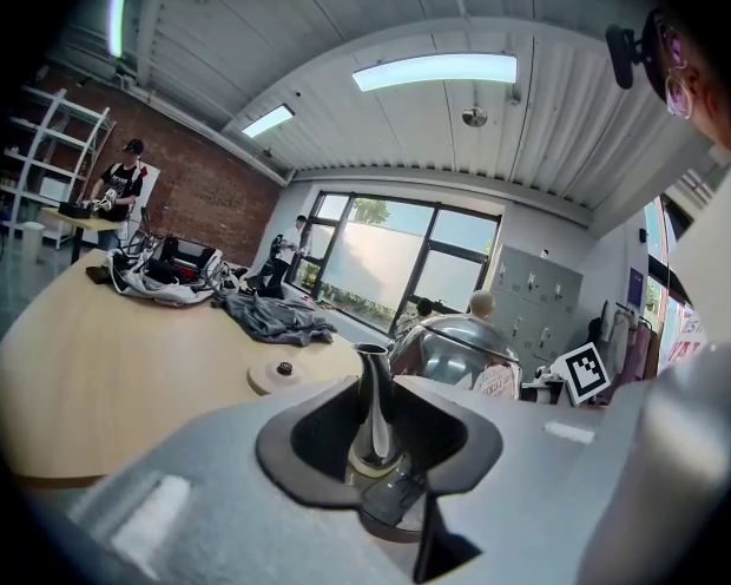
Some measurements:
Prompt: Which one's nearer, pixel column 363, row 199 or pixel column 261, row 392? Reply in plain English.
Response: Pixel column 261, row 392 is closer.

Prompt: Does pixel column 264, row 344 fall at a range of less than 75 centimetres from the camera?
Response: Yes

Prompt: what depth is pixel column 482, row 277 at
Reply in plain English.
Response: 208 centimetres.

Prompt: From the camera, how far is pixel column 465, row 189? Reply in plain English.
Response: Somewhere near 202 centimetres.

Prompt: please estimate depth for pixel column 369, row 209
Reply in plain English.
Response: About 304 centimetres from the camera.

